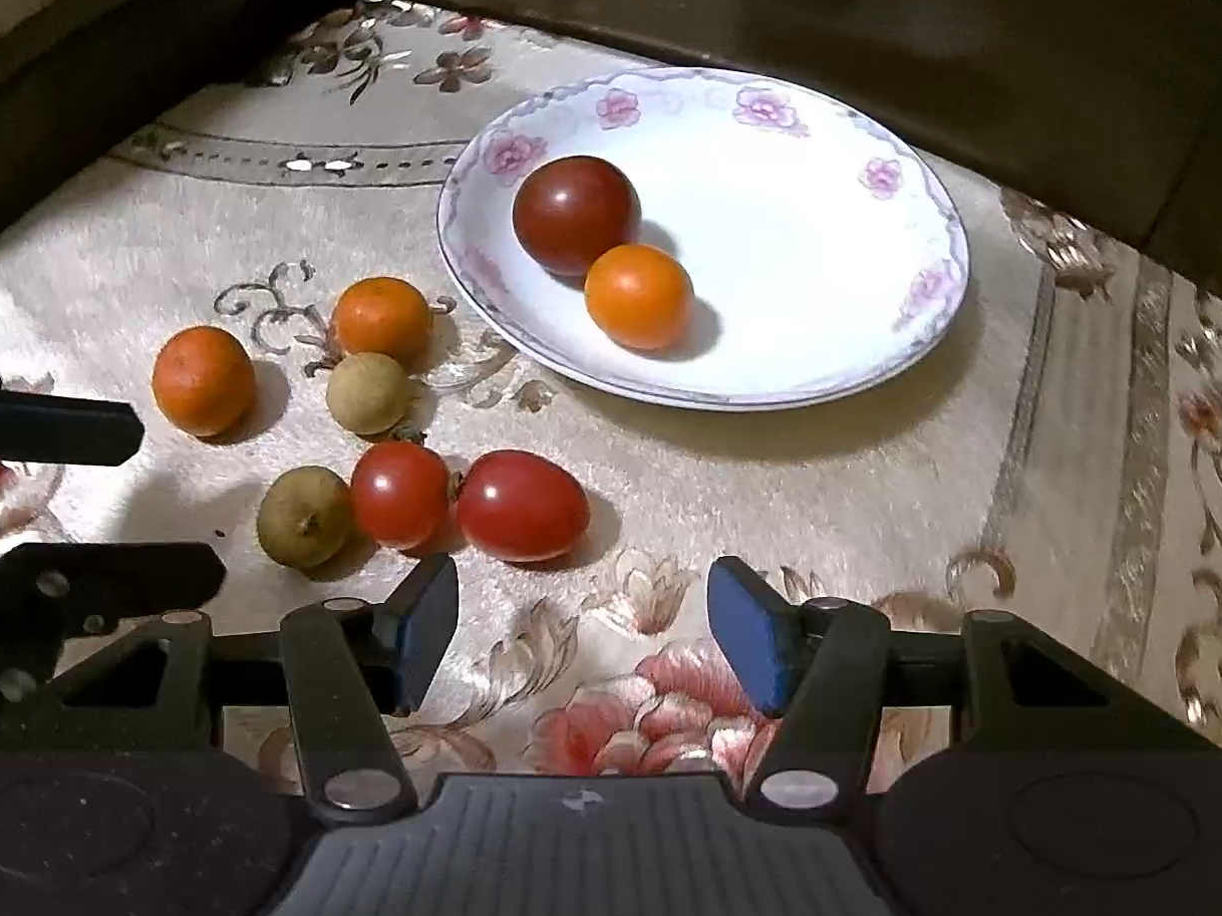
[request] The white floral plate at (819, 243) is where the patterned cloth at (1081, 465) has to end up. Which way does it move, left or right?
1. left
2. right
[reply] 1.
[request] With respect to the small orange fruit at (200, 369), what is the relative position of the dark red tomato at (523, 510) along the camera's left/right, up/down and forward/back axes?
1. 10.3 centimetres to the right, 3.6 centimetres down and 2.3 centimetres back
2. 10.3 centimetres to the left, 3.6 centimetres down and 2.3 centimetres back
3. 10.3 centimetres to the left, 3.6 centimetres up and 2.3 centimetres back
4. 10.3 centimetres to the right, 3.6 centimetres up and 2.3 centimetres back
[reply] 1.
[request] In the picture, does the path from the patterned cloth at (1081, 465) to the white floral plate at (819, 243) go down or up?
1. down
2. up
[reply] 2.
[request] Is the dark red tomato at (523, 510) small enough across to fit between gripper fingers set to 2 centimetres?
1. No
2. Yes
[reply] 1.
